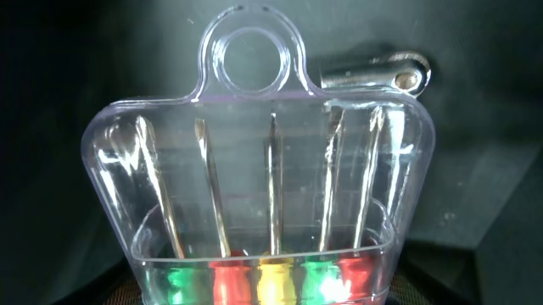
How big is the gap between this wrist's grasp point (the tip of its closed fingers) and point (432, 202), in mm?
86

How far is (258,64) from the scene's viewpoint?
4.06 inches

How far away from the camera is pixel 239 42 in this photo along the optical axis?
0.10 m

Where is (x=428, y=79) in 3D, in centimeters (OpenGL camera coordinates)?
(6.0, 2.7, -10.3)

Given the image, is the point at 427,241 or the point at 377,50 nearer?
the point at 377,50

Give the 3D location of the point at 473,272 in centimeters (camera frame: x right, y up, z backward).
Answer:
(10.2, -6.0, -13.6)

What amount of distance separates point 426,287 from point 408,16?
0.09m

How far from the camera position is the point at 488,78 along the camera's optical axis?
0.10 metres

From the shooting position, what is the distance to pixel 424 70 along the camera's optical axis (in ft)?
0.34

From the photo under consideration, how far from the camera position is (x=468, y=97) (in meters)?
0.10

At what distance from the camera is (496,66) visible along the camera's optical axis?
0.10 meters

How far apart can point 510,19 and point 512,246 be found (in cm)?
9.2

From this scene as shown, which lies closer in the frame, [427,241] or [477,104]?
[477,104]

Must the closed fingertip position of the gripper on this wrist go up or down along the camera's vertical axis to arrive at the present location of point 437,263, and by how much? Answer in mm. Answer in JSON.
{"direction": "down", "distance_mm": 26}

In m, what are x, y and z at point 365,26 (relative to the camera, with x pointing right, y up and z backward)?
(0.035, 0.045, -0.099)

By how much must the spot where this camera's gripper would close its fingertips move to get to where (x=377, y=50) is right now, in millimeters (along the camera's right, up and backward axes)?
(41, 73, -8)

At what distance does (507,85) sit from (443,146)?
0.03m

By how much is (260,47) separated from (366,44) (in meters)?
0.04

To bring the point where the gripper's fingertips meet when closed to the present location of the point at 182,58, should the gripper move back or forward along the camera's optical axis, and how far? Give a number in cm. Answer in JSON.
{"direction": "forward", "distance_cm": 1.9}

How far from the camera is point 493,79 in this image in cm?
10.1

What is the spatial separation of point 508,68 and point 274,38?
85 millimetres

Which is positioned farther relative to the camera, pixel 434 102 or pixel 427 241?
pixel 427 241

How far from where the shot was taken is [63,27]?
0.11 m

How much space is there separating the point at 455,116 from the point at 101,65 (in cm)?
15.0

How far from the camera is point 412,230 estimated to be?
139mm
